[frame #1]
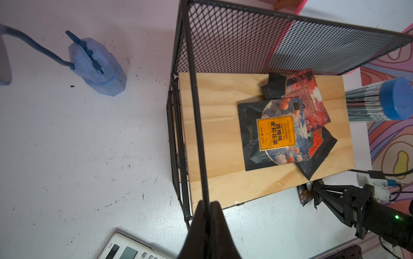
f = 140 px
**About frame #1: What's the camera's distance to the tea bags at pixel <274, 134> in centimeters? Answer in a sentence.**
The range from the camera to the tea bags at pixel <274, 134> is 19.1 centimeters.

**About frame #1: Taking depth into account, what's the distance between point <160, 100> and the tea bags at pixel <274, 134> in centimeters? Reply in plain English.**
Straight-line distance, point <160, 100> to the tea bags at pixel <274, 134>: 24.1 centimeters.

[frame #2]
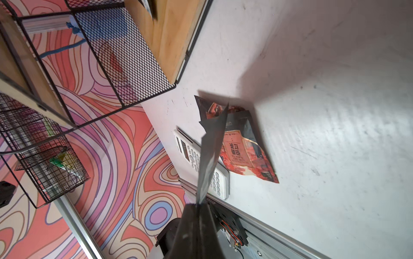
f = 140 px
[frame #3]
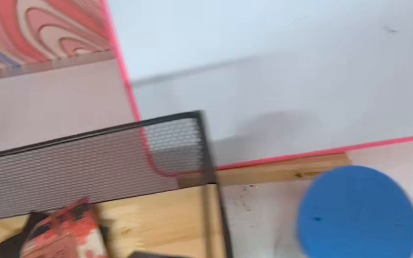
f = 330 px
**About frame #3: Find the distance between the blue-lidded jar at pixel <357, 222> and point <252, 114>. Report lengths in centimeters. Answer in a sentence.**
A string stretched from the blue-lidded jar at pixel <357, 222> to point <252, 114> would measure 17.1 centimeters.

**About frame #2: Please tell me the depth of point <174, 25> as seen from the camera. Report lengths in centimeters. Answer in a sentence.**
The estimated depth of point <174, 25> from the camera is 16.3 centimeters.

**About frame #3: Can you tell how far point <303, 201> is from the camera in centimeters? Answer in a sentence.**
The range from the camera to point <303, 201> is 20.6 centimeters.

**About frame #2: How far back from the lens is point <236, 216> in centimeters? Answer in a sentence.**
From the look of it, point <236, 216> is 29.1 centimeters from the camera.

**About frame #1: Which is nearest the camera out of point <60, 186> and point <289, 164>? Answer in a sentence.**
Of point <60, 186> and point <289, 164>, nearest the camera position is point <289, 164>.

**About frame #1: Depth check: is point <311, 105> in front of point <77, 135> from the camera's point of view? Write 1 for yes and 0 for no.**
1

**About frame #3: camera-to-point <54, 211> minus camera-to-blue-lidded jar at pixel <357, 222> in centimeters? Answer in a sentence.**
Seen from the camera, point <54, 211> lies further off than the blue-lidded jar at pixel <357, 222> by about 7.2 centimeters.

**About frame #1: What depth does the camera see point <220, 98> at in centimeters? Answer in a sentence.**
The camera is separated from point <220, 98> by 17.4 centimeters.

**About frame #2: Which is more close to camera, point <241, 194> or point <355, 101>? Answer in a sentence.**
Measured from the camera, the closer of point <241, 194> and point <355, 101> is point <355, 101>.

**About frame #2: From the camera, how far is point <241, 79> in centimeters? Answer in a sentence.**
The photo places point <241, 79> at a depth of 14.1 centimeters.

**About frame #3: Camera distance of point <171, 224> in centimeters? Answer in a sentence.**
The depth of point <171, 224> is 24.9 centimeters.

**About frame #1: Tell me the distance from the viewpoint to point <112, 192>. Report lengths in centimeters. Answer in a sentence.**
The distance from the camera to point <112, 192> is 27.8 centimeters.

